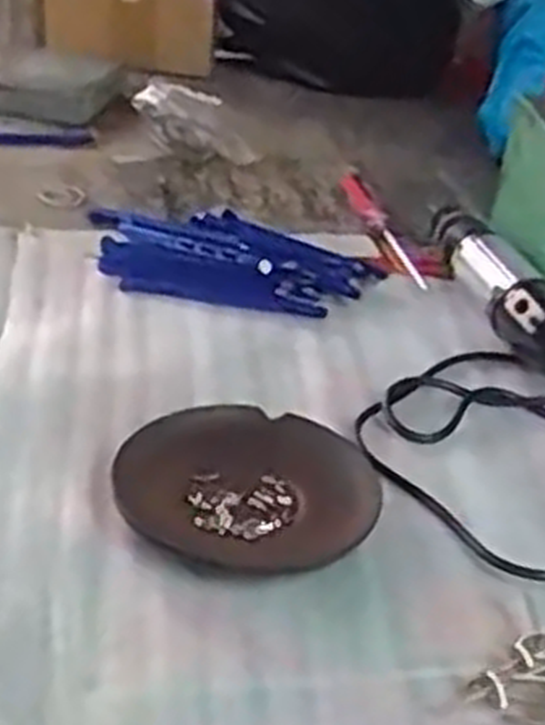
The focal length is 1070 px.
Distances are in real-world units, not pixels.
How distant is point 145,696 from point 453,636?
0.128 m

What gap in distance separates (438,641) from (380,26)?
2.160ft

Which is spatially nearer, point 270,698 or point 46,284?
point 270,698

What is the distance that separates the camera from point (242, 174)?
79.8cm

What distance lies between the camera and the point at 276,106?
37.47 inches

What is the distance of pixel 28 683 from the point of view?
0.367 meters

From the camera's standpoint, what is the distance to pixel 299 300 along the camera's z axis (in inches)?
25.08

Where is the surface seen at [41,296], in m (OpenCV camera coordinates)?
(-0.128, -0.036, 0.596)

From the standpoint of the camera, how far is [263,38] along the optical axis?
993 millimetres

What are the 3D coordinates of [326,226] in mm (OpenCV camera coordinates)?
(38, -93, 760)

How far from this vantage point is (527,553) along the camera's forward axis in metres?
0.454

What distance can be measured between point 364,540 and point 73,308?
22.6 cm

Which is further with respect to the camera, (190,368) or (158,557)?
(190,368)

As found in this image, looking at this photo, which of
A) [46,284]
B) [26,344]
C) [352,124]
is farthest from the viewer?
[352,124]

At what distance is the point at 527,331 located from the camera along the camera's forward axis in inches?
22.96

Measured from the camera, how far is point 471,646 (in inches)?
16.22

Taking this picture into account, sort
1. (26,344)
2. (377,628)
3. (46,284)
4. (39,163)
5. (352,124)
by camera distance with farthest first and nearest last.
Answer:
(352,124), (39,163), (46,284), (26,344), (377,628)

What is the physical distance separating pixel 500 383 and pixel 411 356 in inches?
1.98

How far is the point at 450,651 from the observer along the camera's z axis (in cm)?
40.9

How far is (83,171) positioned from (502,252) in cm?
31.4

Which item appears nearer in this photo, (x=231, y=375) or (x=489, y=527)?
(x=489, y=527)

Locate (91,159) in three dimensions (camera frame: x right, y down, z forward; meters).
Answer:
(-0.135, -0.149, 0.813)

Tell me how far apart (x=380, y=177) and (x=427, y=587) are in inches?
18.64
